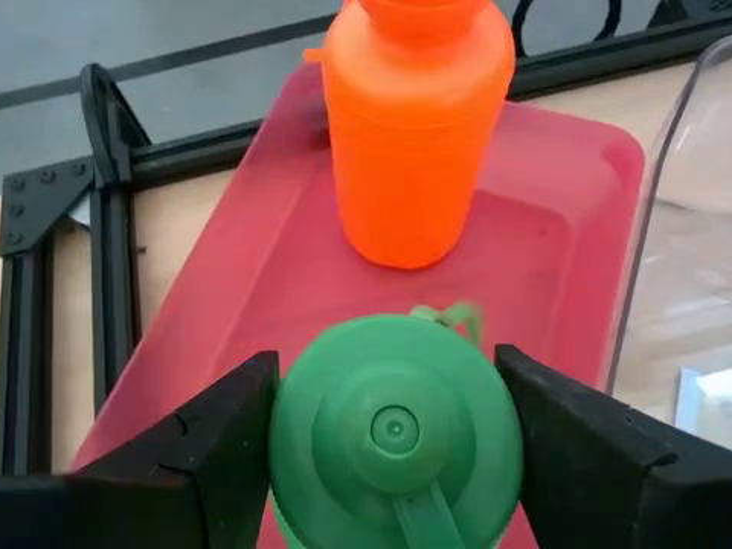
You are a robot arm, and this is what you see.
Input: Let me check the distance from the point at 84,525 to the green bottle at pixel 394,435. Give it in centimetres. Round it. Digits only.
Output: 5
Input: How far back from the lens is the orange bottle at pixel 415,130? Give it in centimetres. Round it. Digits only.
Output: 19
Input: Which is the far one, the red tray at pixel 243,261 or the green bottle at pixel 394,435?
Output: red tray
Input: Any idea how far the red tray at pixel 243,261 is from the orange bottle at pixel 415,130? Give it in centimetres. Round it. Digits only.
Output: 14
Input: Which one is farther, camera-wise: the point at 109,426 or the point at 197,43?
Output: point at 197,43
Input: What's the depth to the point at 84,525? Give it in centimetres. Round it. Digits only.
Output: 4
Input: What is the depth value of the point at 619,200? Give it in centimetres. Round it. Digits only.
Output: 26
